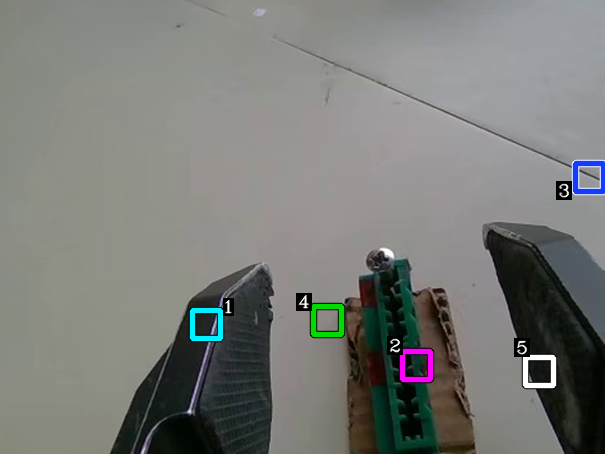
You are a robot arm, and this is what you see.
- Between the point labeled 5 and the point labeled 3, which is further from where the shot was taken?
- The point labeled 3
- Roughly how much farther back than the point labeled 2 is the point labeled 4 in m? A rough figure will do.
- 0.03 m
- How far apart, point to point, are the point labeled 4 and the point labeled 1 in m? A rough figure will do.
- 0.08 m
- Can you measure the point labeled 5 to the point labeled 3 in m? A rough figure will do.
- 0.10 m
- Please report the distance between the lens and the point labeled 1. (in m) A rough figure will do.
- 0.07 m
